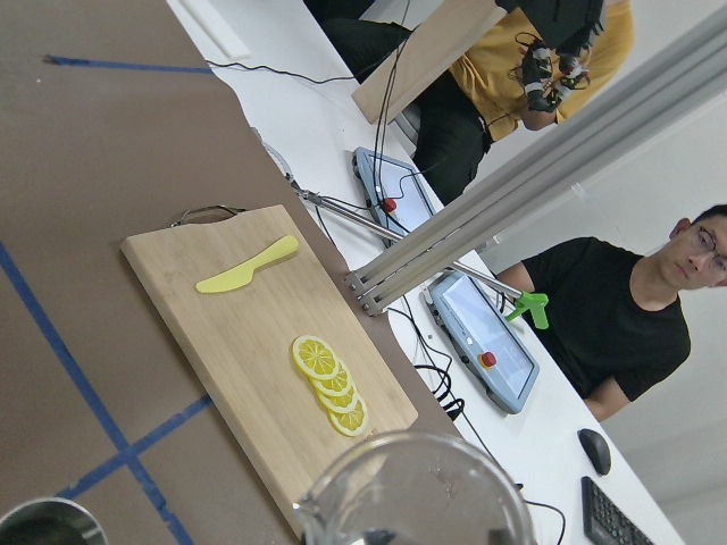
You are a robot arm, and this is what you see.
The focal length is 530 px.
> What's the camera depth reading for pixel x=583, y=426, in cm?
About 128 cm.
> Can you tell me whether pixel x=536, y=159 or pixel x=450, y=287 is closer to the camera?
Pixel x=536, y=159.
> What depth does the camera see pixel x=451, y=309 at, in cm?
About 107 cm.
